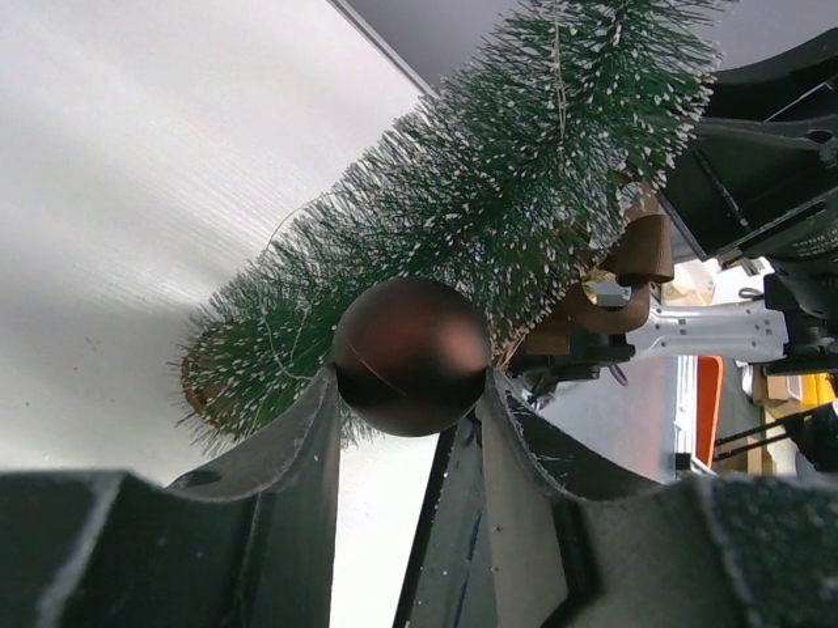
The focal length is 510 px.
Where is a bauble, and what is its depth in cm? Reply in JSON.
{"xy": [413, 353], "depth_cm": 13.4}
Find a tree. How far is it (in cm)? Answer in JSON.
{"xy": [498, 196], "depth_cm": 17.8}
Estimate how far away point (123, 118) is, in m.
0.37
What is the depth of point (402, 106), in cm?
58.5
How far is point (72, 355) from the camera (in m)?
0.32
